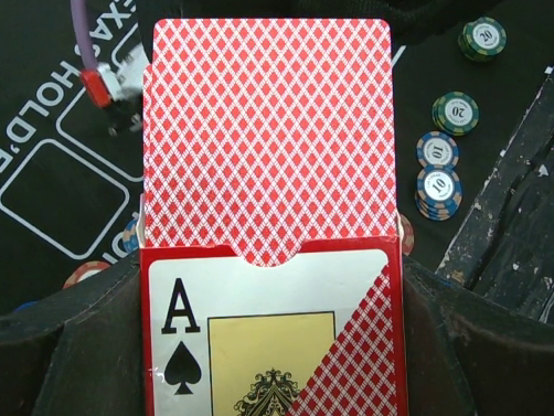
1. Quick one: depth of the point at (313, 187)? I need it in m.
0.108
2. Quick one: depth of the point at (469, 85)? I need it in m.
0.411
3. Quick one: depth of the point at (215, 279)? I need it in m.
0.105
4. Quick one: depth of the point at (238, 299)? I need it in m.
0.091
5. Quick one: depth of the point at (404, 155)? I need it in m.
0.394
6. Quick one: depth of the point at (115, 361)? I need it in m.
0.033
